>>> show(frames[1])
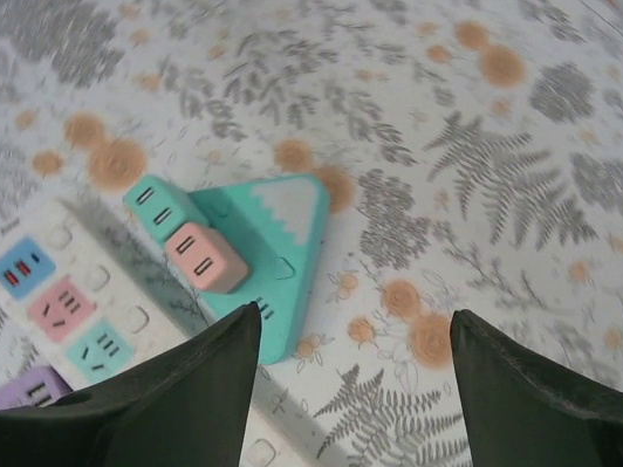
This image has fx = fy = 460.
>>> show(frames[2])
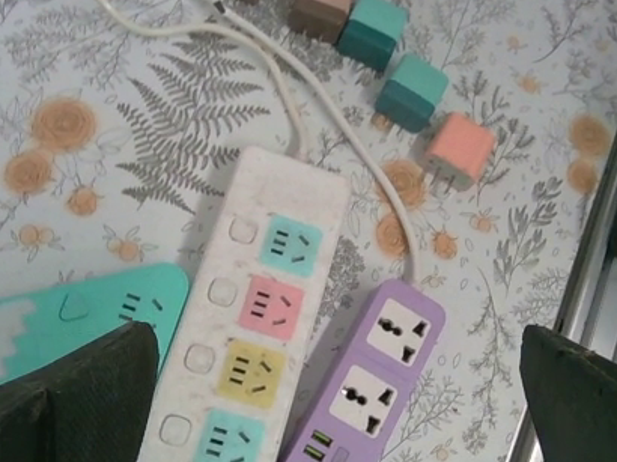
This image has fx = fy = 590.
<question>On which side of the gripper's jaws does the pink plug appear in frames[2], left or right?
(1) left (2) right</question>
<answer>(2)</answer>
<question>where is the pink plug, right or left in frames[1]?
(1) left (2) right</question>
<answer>(1)</answer>
